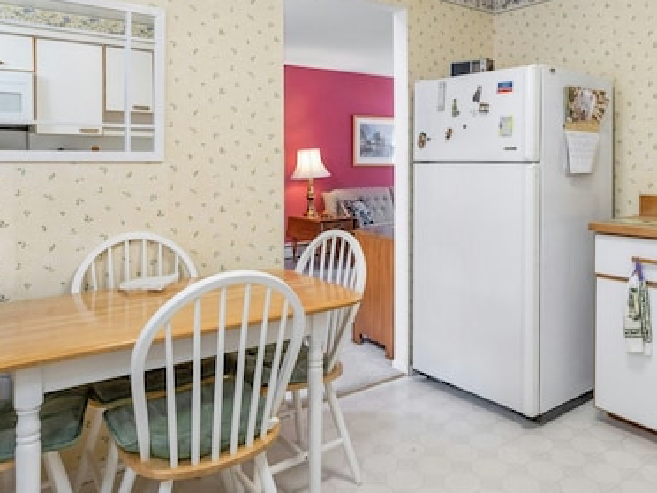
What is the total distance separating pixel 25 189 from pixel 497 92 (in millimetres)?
1895

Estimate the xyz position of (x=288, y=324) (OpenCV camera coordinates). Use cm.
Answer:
(-11, 24, 187)

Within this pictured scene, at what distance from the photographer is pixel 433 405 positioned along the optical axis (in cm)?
291

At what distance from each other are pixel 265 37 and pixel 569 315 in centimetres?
188

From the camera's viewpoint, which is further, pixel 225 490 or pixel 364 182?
pixel 364 182

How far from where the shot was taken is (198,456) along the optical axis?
1.61 metres

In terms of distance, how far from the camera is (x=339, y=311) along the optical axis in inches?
85.2

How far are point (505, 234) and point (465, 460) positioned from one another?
3.20ft

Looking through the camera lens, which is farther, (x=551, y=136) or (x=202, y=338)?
(x=551, y=136)

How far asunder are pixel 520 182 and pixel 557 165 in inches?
8.2

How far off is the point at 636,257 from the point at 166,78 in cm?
205

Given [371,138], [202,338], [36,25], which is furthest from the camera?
[371,138]

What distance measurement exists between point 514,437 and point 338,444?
81cm

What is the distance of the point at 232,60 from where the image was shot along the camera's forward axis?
102 inches

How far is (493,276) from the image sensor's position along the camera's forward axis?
2692 mm

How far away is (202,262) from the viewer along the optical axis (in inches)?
102

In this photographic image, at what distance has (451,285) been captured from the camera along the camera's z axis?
295 centimetres

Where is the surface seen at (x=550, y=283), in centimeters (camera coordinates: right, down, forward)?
(100, 17, 257)

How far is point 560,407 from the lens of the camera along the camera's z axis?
2.71 m

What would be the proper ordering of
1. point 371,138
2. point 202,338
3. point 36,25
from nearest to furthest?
point 202,338
point 36,25
point 371,138

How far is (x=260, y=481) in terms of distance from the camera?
6.07ft

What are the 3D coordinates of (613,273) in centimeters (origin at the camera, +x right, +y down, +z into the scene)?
(123, 12, 242)

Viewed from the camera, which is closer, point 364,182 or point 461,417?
point 461,417
